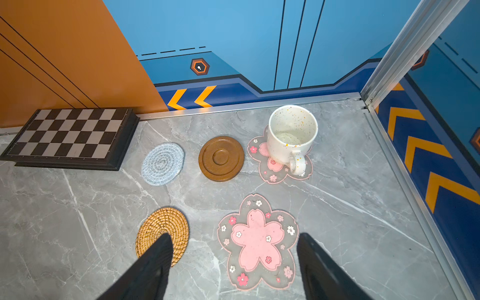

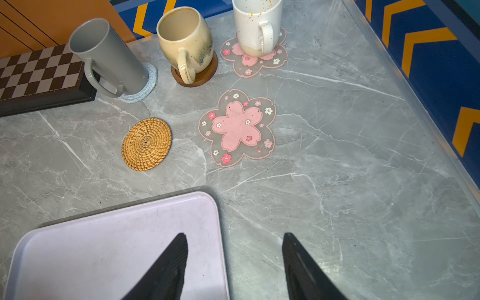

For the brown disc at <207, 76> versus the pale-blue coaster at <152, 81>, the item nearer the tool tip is the brown disc.
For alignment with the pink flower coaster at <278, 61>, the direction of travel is right.
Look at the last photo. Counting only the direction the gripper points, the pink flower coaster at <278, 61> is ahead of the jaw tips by 337 millimeters.
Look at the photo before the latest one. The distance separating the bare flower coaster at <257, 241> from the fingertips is 256 millimeters.
